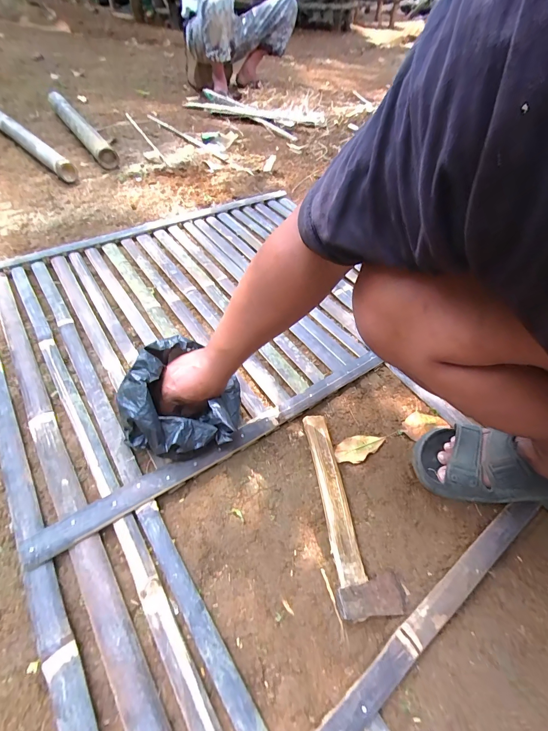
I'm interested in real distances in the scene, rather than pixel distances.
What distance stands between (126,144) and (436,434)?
1502mm

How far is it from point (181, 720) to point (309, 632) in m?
0.153

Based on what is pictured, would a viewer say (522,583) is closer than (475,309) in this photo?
No

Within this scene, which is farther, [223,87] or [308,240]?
[223,87]

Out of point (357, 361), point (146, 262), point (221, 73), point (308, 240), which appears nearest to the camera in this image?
point (308, 240)

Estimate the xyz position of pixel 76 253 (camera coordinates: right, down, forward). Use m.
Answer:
(-0.481, -0.274, 0.790)

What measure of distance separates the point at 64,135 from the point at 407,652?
1.844 m

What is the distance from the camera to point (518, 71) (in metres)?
0.123

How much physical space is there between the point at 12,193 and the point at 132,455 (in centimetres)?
101.0

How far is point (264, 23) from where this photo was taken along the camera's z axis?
71.86 inches

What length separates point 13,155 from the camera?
3.743ft

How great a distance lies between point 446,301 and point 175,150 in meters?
1.425

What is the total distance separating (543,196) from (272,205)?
100.1 cm

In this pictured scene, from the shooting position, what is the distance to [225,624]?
0.379 meters

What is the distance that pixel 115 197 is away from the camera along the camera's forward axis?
40.75 inches

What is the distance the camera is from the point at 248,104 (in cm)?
171.3

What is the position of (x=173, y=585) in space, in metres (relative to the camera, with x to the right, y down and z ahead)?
(-0.121, 0.264, 0.390)

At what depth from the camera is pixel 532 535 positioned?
46.8cm

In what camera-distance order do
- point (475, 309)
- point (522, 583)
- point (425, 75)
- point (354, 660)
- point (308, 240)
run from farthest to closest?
point (522, 583) → point (354, 660) → point (308, 240) → point (475, 309) → point (425, 75)

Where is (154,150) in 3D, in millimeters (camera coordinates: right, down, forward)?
(-467, -844, 1271)

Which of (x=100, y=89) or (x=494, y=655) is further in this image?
(x=100, y=89)

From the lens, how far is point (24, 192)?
1001mm

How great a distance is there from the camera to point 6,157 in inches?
44.36
